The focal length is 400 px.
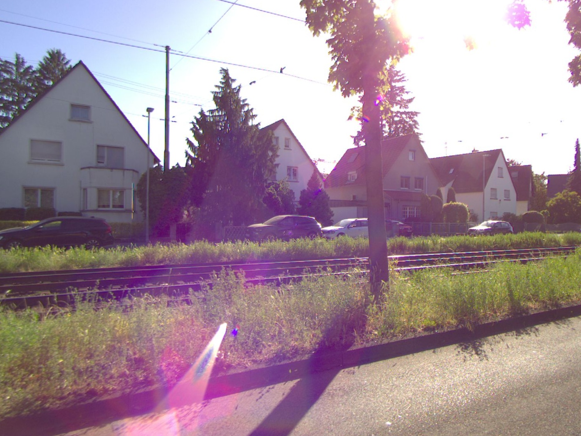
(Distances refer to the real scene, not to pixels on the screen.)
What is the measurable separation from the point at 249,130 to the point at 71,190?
39.8 feet

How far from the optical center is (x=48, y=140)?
85.0 feet

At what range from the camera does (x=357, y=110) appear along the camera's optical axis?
6.44 m

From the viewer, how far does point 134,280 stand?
30.8 ft

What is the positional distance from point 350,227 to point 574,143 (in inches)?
2464

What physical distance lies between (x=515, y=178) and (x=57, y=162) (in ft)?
206

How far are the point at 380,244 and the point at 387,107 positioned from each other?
1.99 metres

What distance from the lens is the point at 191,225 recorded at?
3077 cm

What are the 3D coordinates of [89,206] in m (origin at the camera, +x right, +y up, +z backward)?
(-12.62, 0.68, -25.74)

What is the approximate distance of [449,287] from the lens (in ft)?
19.8

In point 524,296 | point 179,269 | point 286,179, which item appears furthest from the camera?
point 286,179

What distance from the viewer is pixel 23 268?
1053cm

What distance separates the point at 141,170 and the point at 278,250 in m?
12.8

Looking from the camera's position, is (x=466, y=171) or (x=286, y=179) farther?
(x=466, y=171)

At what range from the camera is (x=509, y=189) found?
50885mm

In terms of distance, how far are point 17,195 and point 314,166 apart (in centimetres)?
1965

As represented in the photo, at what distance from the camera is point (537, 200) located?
59833mm

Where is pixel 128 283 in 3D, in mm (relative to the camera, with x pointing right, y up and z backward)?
(-3677, -1431, -9338)

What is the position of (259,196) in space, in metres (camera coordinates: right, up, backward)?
(-1.88, 1.29, -24.72)

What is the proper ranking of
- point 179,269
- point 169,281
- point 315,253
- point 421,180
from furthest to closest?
point 421,180 → point 315,253 → point 179,269 → point 169,281

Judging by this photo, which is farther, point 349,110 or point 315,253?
point 315,253

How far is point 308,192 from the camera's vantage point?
3045 centimetres

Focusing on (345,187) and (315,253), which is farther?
(345,187)
